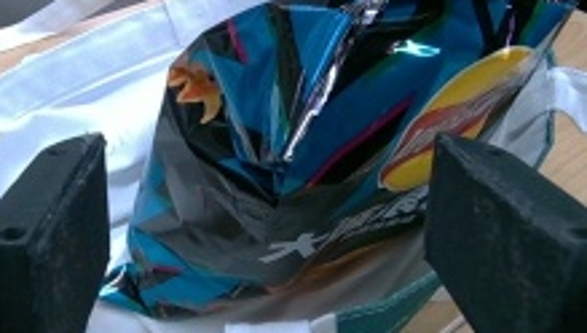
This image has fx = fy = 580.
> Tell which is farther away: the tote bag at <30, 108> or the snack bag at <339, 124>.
The tote bag.
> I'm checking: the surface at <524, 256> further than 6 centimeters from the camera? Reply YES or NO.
YES.
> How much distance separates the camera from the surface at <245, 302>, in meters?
0.237 meters.
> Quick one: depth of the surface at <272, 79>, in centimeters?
15.0 centimeters.
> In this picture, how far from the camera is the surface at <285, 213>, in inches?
6.6 inches.
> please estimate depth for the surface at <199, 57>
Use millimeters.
185 millimeters.
